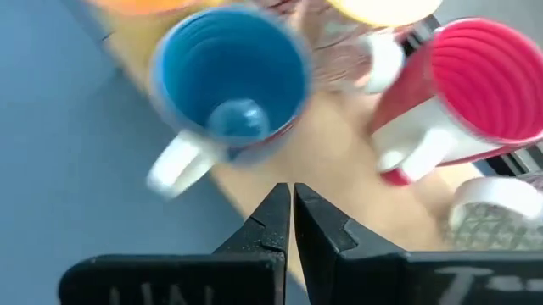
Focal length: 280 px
Give me the range from the camera to point (535, 173). Reply in plain English.
Roughly 17.2 cm.
quick check: point (476, 132) or point (254, 235) closer to cam? Reply in plain English.
Point (254, 235) is nearer.
I'd like the distance from the camera to point (395, 211). Reply in plain English.
24.0 cm from the camera.
If I'm looking through this camera, how far away is point (226, 28)? Reply in plain English.
Looks like 16.1 cm.
